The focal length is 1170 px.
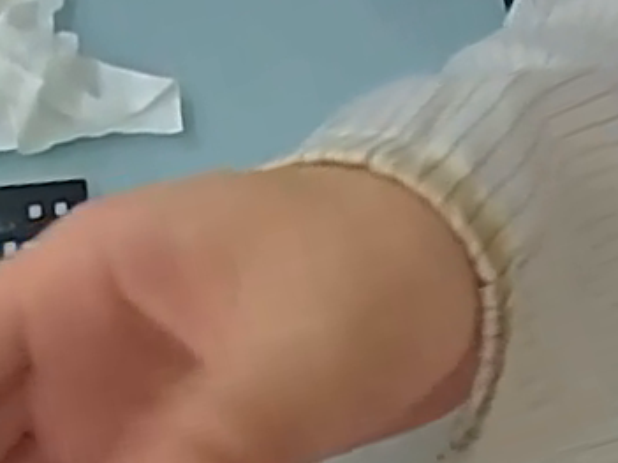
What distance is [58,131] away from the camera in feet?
1.311

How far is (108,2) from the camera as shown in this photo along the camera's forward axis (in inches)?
18.85

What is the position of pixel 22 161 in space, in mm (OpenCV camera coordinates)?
(-99, -24, 393)

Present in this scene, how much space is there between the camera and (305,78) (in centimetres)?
49.3

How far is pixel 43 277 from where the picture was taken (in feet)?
0.636

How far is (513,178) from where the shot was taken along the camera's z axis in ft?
0.709

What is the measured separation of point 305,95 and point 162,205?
0.294 m

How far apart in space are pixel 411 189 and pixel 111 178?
208 millimetres

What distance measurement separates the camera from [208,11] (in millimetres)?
486

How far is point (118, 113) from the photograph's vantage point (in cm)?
41.2

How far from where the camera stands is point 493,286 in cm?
20.7

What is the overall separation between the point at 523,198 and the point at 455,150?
0.015 meters

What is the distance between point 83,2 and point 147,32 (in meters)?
0.030

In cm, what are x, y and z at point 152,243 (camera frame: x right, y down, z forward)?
(-2.6, 0.2, 19.6)

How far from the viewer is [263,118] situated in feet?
1.594

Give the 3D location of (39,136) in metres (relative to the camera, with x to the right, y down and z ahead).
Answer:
(-0.094, -0.033, 0.397)
